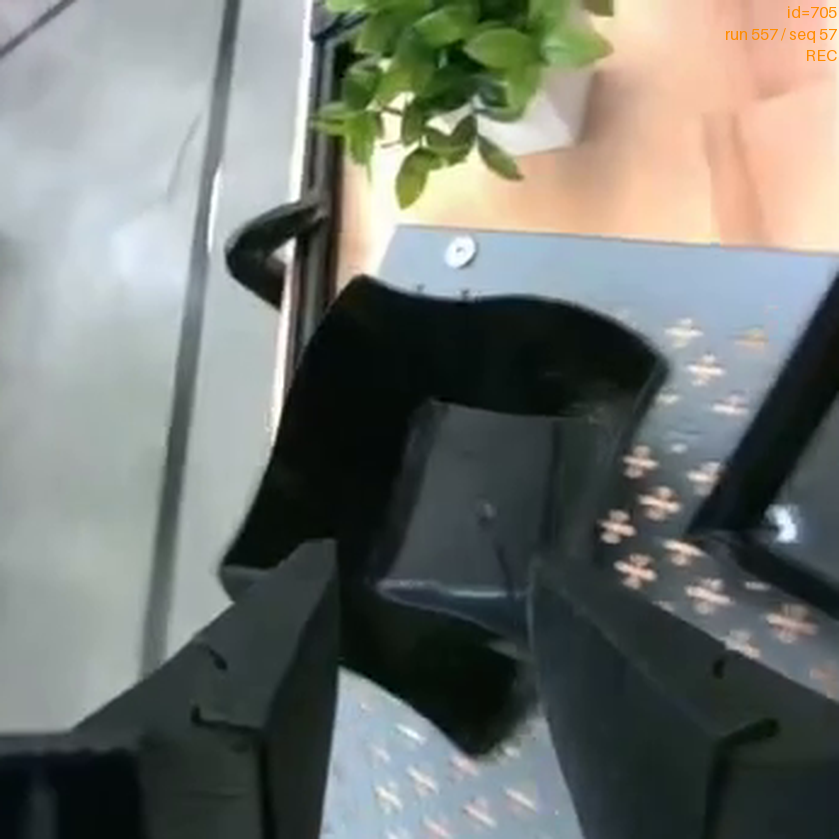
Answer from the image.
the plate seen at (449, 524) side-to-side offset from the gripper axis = Right: 10 mm.
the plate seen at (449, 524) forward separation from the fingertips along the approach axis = 84 mm.
